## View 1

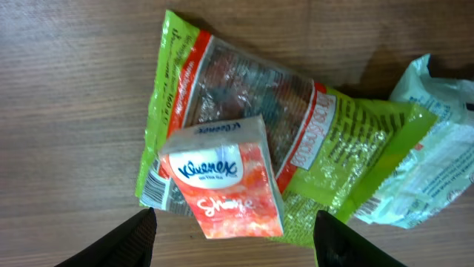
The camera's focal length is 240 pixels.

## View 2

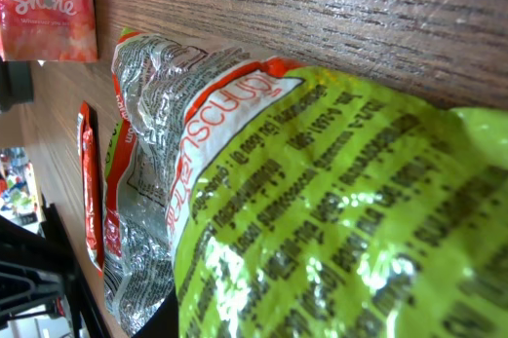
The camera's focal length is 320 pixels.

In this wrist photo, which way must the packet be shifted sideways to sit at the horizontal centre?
right
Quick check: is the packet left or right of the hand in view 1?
right
